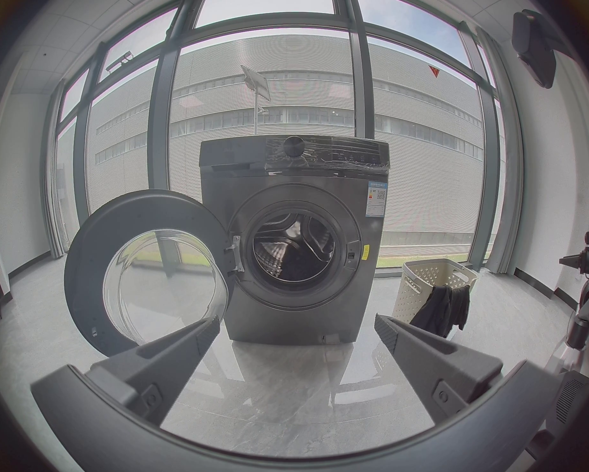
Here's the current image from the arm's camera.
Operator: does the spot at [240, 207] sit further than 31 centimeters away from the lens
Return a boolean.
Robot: True
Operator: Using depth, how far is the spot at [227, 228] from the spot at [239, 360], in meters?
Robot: 0.566
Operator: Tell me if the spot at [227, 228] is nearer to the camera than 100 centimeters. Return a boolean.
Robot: True
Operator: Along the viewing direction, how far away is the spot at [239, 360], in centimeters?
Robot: 58.8
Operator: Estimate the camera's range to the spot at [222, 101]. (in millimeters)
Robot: 925
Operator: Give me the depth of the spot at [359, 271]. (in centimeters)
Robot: 55.1
